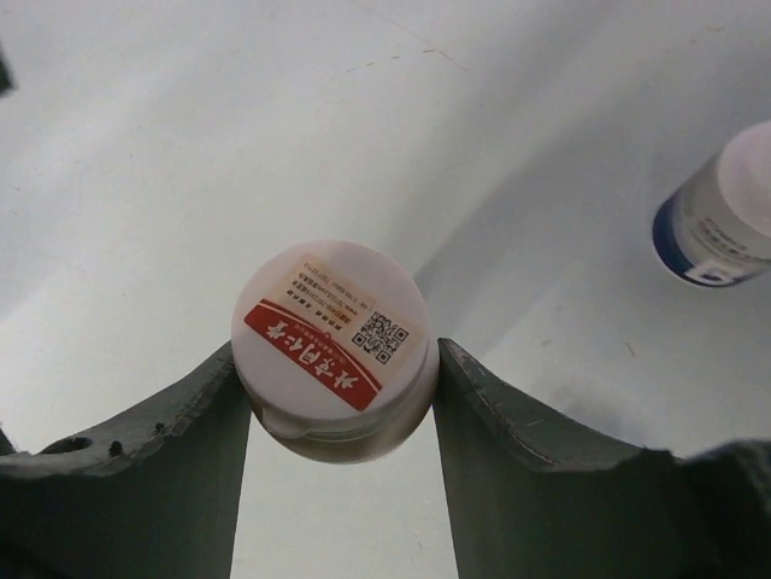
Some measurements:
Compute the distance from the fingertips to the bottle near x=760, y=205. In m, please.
0.162
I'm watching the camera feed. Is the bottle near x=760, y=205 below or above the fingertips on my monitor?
above
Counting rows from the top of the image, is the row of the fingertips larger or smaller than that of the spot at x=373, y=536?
smaller
